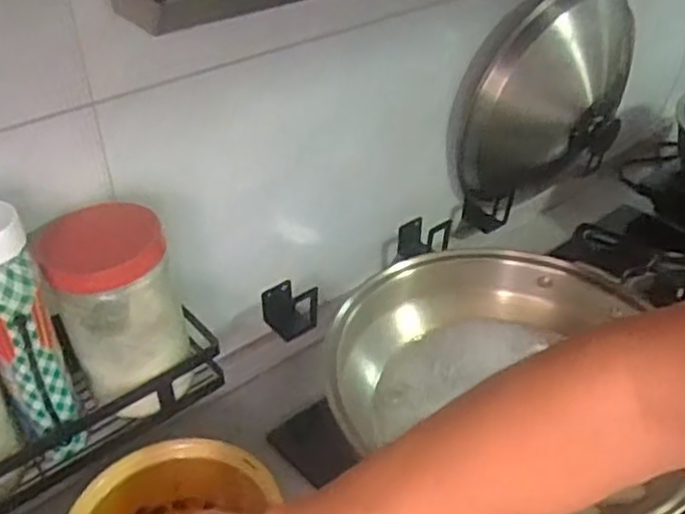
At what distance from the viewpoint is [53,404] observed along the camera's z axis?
587 mm

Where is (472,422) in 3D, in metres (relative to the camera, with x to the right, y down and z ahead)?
(0.070, 0.089, 0.384)

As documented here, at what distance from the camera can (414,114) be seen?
0.883m

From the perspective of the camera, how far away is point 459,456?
0.383 meters

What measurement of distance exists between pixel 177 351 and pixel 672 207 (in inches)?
33.71

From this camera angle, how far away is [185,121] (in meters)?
0.684

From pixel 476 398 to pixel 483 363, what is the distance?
37.7 centimetres

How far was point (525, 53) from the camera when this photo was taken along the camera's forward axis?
0.878 m

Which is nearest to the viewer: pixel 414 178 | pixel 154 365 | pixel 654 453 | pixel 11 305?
pixel 654 453

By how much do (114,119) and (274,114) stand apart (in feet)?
0.740

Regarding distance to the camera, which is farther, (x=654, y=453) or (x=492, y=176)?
(x=492, y=176)

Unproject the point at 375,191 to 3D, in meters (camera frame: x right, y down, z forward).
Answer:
(0.045, -0.088, 0.962)

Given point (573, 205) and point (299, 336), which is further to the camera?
point (573, 205)

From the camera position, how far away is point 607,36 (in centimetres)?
93.9

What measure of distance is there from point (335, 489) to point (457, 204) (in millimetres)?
628

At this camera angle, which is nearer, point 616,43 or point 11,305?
point 11,305

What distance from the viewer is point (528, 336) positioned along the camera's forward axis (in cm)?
77.2

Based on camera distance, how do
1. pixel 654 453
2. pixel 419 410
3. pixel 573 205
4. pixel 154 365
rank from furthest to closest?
pixel 573 205 → pixel 419 410 → pixel 154 365 → pixel 654 453

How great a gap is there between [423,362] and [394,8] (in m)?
0.361

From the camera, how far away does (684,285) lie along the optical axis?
0.931m

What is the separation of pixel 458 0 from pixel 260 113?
23.9cm

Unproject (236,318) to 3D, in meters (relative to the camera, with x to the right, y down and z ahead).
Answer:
(-0.117, 0.068, 0.793)

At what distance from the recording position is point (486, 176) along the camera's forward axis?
1.030m
